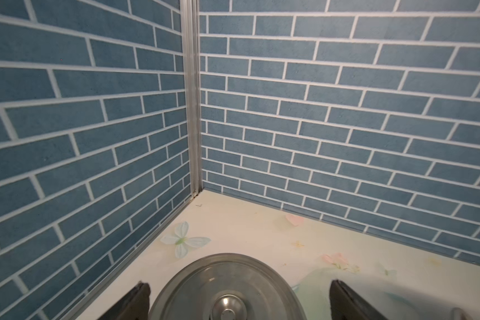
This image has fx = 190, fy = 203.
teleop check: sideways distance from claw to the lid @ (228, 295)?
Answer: left: 2.2cm
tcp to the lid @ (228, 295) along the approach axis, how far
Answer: 15.8cm
